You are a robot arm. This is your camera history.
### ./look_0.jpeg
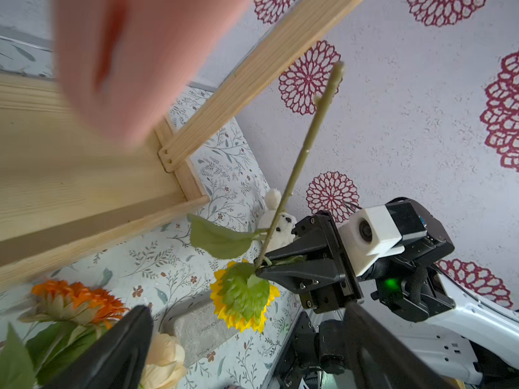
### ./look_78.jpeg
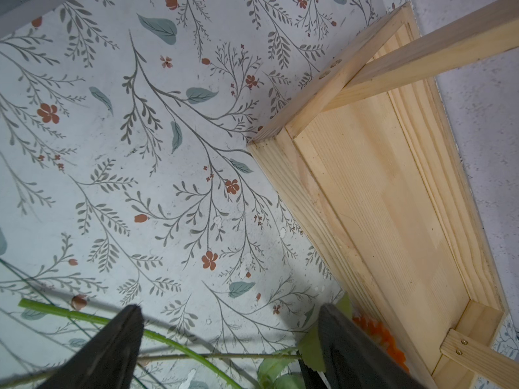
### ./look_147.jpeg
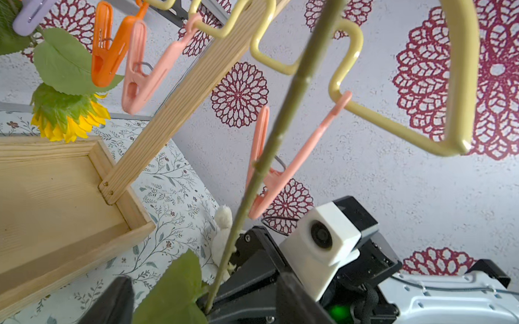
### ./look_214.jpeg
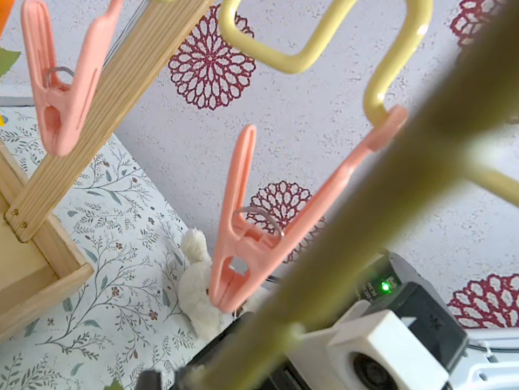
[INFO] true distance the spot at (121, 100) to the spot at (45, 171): 14.6 cm
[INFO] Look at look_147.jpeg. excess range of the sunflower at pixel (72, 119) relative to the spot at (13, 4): 7.3 cm
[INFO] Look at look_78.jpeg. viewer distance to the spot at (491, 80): 40.0 cm
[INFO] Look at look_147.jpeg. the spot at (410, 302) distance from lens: 34.2 cm
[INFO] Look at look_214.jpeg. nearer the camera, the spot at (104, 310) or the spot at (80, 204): the spot at (104, 310)
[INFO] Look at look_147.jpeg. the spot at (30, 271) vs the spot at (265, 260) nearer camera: the spot at (265, 260)
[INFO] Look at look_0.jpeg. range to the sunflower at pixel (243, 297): 24.6 cm
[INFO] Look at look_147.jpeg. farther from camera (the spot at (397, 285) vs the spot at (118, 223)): the spot at (118, 223)
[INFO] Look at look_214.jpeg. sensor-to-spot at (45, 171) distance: 41.2 cm
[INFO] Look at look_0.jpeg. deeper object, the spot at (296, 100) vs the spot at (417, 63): the spot at (296, 100)
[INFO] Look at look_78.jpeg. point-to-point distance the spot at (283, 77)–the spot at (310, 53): 4.8 cm
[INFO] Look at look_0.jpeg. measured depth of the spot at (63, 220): 29.2 cm
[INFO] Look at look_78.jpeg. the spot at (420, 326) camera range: 42.1 cm
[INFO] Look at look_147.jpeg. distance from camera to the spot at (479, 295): 38.4 cm
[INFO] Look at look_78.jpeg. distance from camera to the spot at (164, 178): 19.3 cm
